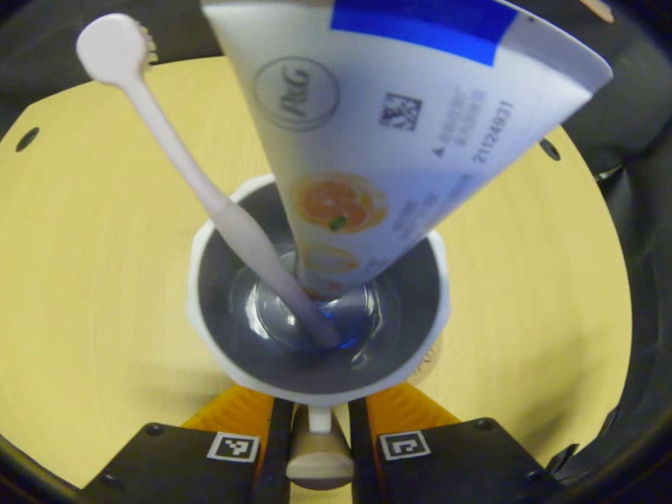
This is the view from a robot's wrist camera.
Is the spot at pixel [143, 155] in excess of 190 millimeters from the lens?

yes

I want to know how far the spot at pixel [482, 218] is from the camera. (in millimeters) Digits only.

289

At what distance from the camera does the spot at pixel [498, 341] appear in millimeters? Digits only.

244

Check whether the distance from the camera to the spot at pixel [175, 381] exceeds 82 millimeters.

yes

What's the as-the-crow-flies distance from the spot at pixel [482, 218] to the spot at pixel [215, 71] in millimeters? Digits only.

431

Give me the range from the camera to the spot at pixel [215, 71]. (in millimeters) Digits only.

302

